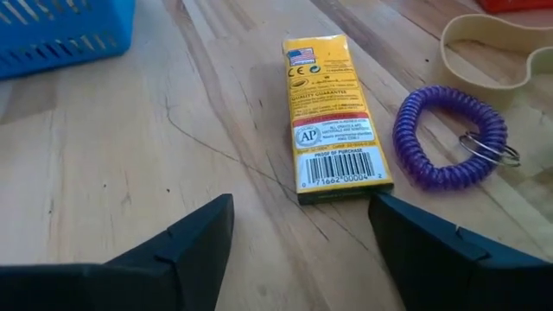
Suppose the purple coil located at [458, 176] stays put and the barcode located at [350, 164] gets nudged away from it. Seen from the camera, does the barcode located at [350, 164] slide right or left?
left
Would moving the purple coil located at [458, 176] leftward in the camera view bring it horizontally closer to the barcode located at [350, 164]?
yes
